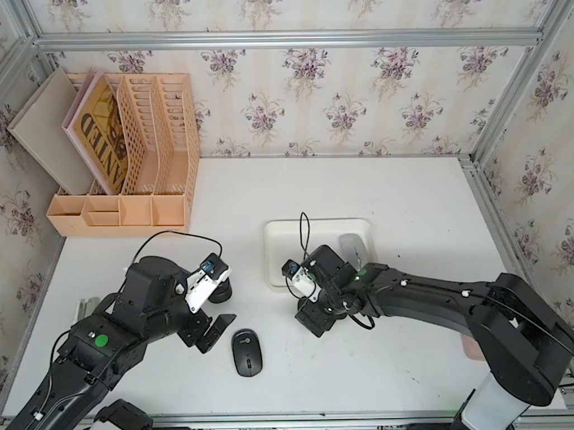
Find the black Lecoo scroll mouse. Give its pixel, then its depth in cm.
(246, 344), 85.2 cm
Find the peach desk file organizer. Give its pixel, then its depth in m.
(119, 153), 1.066 m
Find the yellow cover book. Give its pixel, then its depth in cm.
(97, 127), 96.6 cm
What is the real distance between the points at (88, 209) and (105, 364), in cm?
60.9
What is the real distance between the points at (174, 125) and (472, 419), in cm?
97.0
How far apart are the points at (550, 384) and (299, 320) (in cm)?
44.3
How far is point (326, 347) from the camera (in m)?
0.872
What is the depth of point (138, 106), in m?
1.114
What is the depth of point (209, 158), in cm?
125.7
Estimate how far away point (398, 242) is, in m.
1.044
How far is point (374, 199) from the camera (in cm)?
113.1
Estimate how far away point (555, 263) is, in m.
0.960
